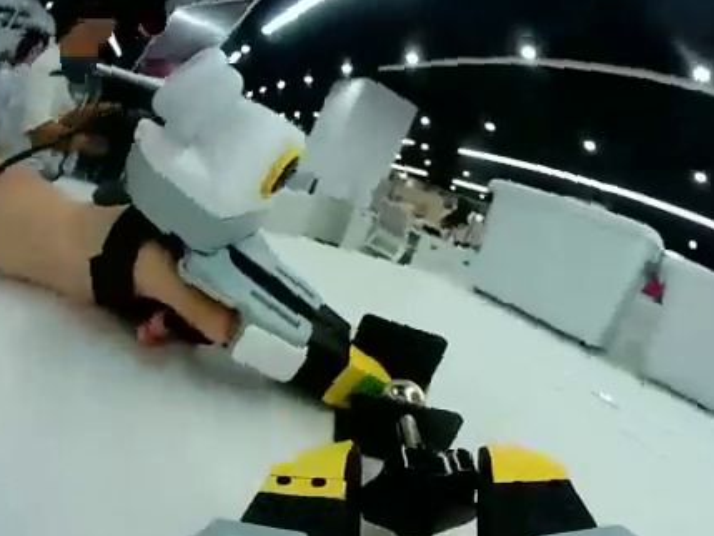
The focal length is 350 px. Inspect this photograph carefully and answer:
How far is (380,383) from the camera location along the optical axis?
0.165 m

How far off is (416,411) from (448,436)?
1.9cm

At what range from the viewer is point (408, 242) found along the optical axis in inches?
130.39

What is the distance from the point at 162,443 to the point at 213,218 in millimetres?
94

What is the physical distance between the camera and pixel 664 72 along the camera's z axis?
1.667 m

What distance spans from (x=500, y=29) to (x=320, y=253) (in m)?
3.156

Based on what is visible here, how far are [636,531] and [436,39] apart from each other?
3985mm

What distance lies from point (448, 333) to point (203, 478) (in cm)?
33.9

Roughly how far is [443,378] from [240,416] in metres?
0.175

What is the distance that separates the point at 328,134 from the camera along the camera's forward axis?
4.385m

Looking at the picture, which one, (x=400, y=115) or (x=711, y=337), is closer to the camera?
(x=711, y=337)

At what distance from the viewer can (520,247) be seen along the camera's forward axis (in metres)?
0.739

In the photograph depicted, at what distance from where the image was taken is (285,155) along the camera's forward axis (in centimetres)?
15.6

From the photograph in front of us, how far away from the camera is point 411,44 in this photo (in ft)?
11.025

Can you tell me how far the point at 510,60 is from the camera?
9.071ft

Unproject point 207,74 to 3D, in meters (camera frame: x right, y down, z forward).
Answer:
(-0.068, -0.082, 0.125)

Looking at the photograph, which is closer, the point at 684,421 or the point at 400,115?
the point at 684,421

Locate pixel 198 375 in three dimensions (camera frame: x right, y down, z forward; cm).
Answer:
(-8.4, 5.4, 16.4)

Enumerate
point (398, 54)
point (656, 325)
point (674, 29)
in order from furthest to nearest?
1. point (398, 54)
2. point (674, 29)
3. point (656, 325)

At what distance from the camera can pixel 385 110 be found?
4.437 meters

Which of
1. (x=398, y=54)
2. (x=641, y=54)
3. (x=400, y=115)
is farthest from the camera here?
(x=400, y=115)

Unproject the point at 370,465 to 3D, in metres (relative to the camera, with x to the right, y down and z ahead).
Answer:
(0.003, 0.088, 0.141)

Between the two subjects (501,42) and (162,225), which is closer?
(162,225)
